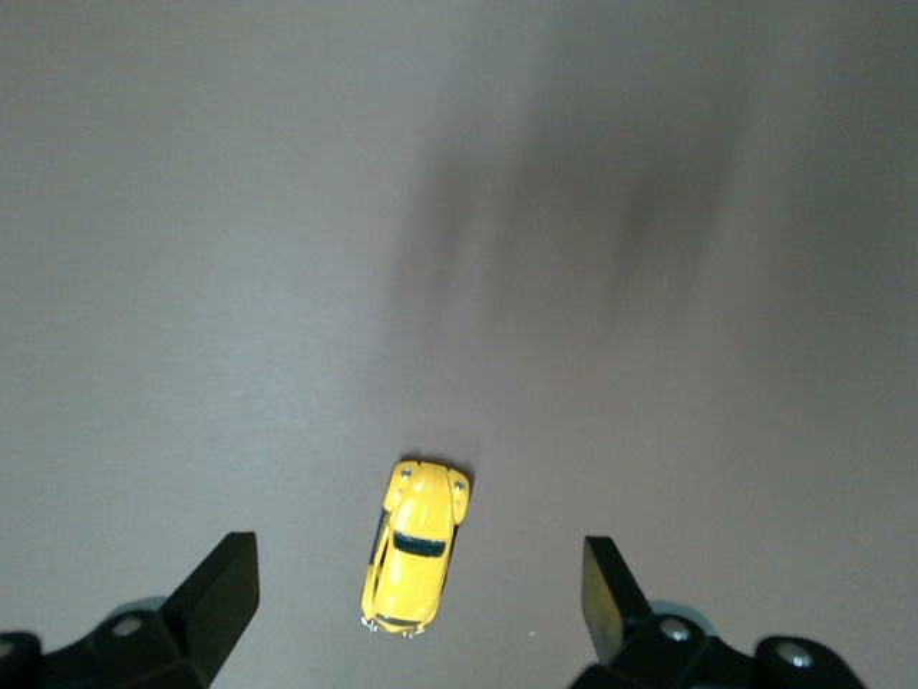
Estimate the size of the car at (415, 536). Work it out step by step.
Physical span ~ 10.5 cm
Endpoints: (388, 631), (437, 462)
Apparent span = sqrt((437 - 388)**2 + (631 - 462)**2) = 176 px
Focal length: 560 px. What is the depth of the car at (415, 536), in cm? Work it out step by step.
Distance = focal length * physical span / apparent span = 560 * 10.5 / 176 = 33.4 cm
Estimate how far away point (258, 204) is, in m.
0.300
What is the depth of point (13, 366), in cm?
30.8
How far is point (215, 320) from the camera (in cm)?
31.0
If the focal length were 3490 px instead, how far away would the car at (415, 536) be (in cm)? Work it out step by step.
Distance = focal length * physical span / apparent span = 3490 * 10.5 / 176 = 208.2 cm
